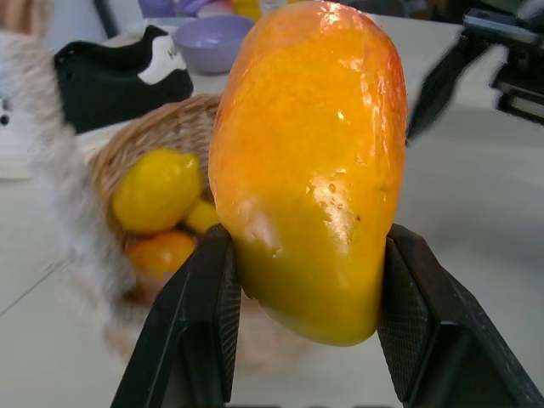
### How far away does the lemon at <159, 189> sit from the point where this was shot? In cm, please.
25.7

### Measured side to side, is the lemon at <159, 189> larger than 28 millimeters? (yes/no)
Yes.

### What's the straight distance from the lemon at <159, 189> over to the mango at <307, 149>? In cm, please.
20.6

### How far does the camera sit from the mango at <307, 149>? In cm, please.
7.4

